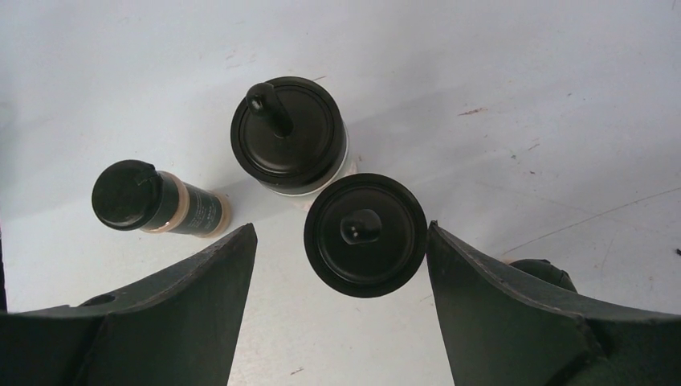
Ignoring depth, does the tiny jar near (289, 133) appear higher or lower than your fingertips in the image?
The tiny jar near (289, 133) is higher in the image.
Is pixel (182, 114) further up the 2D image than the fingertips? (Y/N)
Y.
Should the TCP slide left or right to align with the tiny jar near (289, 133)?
Pretty sure it's left.
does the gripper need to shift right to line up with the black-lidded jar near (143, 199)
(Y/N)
N
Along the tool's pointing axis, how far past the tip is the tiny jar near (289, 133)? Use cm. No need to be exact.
6 centimetres along the approach axis.
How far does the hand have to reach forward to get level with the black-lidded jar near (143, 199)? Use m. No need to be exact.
0.04 metres or so.
